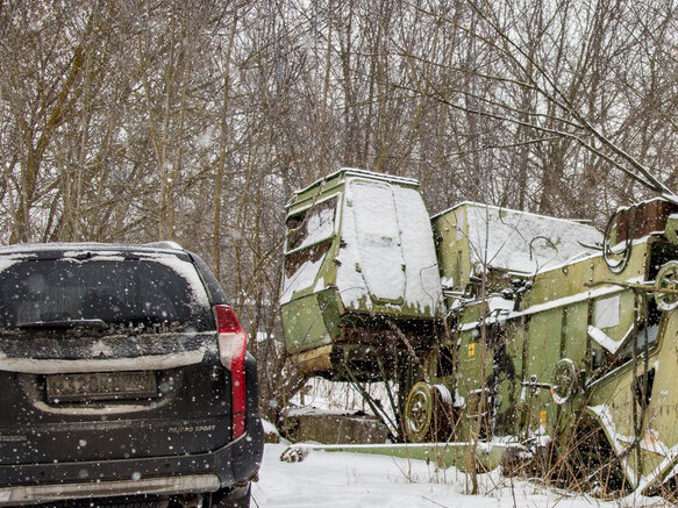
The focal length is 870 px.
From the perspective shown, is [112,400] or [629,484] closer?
[112,400]

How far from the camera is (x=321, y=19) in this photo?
1437 centimetres

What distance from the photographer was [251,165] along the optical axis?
13446 millimetres

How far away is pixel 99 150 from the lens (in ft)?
46.9

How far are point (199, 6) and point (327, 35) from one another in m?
2.68

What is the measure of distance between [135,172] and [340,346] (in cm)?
668

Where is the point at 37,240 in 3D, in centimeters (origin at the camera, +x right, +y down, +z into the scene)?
(-439, -18, 1359)

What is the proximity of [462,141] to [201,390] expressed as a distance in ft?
42.9

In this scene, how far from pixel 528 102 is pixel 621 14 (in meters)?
2.64

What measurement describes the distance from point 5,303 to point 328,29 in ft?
34.9

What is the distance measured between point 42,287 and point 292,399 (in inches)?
396

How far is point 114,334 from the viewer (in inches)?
177

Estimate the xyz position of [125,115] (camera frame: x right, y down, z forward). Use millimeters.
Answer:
(-3192, -2078, 13944)

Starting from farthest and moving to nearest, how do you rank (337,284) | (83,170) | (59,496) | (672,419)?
1. (83,170)
2. (337,284)
3. (672,419)
4. (59,496)

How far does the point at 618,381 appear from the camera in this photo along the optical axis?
23.1 ft

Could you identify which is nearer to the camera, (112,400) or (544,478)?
(112,400)

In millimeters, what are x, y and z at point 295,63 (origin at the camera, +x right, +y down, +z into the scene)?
(-635, -3010, 14235)

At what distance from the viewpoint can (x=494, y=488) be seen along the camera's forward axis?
269 inches

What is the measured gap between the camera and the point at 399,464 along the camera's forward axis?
8.28 m

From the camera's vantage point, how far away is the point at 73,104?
13463 mm

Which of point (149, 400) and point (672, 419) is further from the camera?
point (672, 419)

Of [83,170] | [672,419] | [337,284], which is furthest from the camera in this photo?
[83,170]

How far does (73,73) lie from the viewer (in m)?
13.3
